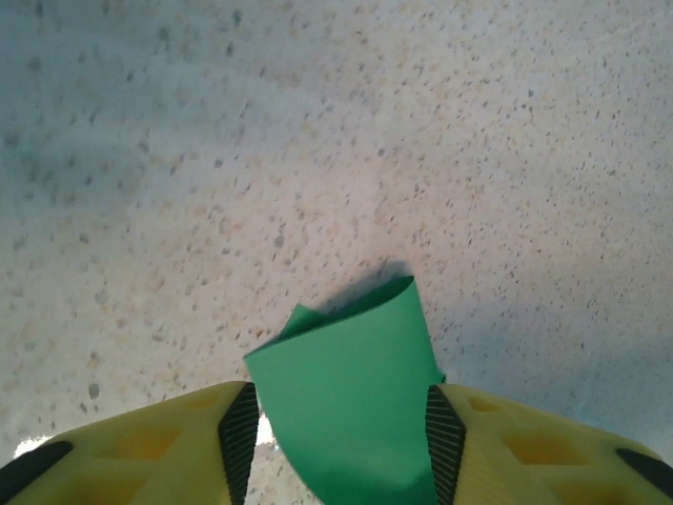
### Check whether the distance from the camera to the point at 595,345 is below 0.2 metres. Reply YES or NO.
NO.

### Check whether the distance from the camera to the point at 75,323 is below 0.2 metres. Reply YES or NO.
YES.

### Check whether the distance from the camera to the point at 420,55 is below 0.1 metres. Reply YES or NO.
NO.

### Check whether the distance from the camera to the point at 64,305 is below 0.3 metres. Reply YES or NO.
YES.

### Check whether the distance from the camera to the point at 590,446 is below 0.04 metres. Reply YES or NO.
NO.

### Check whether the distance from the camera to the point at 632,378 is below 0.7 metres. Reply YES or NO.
YES.

